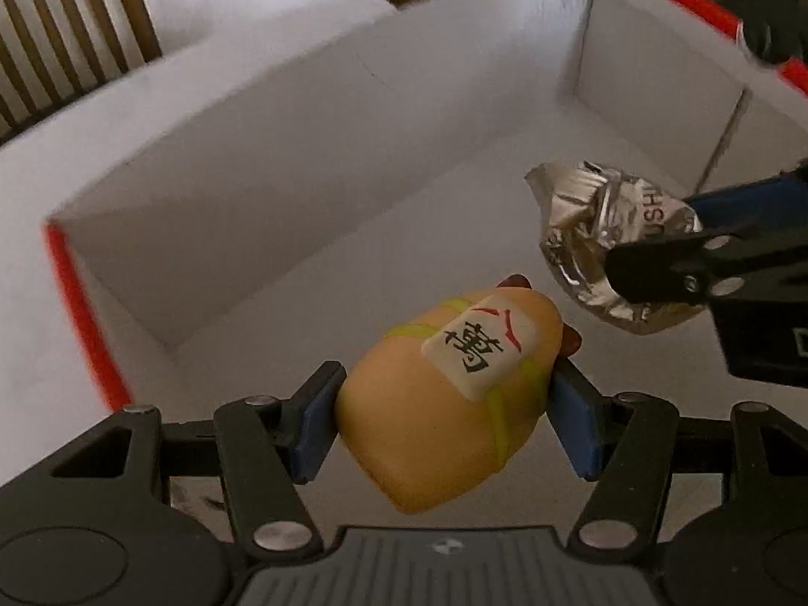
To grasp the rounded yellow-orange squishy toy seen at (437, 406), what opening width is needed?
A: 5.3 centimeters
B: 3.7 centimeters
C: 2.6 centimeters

B

